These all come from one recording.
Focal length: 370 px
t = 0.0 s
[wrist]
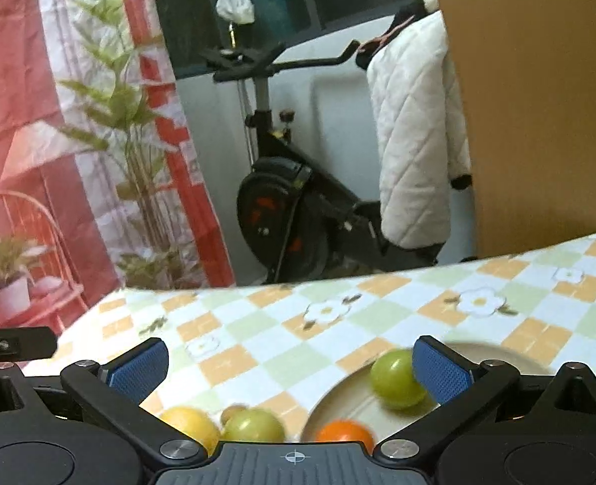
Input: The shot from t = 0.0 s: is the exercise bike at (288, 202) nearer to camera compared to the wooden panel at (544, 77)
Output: No.
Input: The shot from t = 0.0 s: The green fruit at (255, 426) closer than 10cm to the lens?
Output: No.
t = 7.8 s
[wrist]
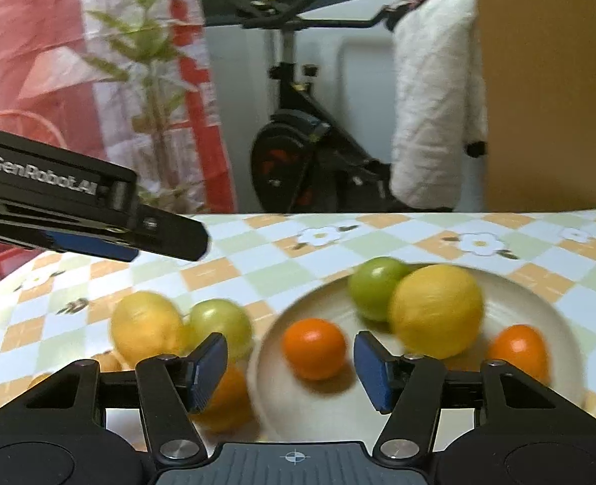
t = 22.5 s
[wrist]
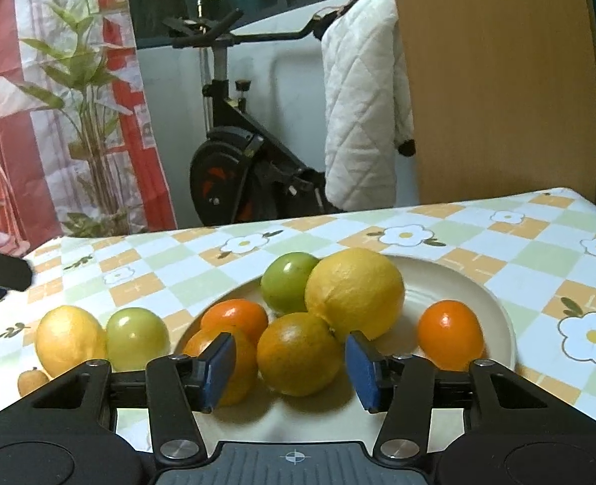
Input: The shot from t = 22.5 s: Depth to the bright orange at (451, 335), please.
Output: 17.4cm or so.
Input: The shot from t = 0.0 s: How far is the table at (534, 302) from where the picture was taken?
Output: That's 33.6cm.
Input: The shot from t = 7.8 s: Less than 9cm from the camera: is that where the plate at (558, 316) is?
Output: No.
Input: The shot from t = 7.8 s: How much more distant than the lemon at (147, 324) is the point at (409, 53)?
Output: About 49.7cm.
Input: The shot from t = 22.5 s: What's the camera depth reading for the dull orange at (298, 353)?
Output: Around 17.3cm.
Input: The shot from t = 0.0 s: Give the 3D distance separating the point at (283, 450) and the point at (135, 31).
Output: Estimated: 123.7cm.
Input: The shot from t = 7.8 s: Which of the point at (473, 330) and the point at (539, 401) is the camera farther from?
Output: The point at (473, 330), by depth.
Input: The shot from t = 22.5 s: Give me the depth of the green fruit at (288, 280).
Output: 24.4cm from the camera.
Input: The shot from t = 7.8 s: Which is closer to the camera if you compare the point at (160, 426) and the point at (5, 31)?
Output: That would be the point at (160, 426).
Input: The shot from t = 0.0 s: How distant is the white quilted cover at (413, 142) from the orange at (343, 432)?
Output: Somewhere around 63.6cm.
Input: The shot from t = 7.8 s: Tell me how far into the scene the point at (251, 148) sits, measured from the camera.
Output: Somewhere near 162.5cm.
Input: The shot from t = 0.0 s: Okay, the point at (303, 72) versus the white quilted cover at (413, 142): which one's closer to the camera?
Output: The white quilted cover at (413, 142) is nearer the lens.
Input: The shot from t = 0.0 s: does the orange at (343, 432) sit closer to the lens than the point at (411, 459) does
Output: No.
